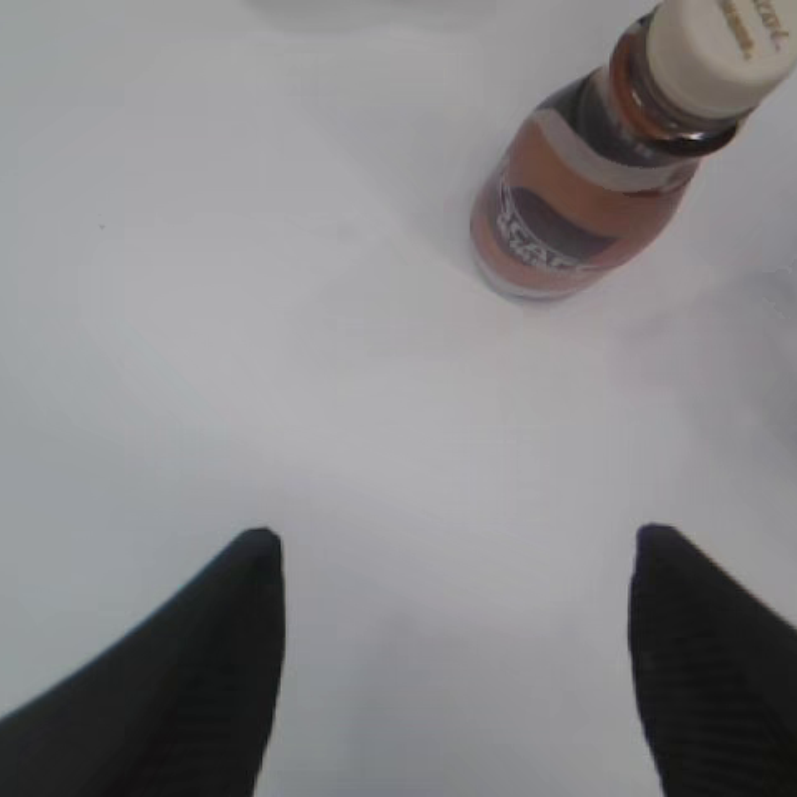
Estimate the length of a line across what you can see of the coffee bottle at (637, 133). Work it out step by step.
Physical size ≈ 4.2 cm
Opposite edges: (574, 81), (692, 178)
Size in the image = √((692 − 574)² + (178 − 81)²) = 153 px
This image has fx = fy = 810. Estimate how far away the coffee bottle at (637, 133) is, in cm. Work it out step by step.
Distance = focal length × physical size / size in the image = 810 × 4.2 / 153 = 22.2 cm
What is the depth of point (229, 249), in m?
0.306
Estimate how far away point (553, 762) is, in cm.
30.4
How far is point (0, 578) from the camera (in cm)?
27.8
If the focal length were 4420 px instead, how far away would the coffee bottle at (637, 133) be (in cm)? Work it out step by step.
Distance = focal length × physical size / size in the image = 4420 × 4.2 / 153 = 121.3 cm
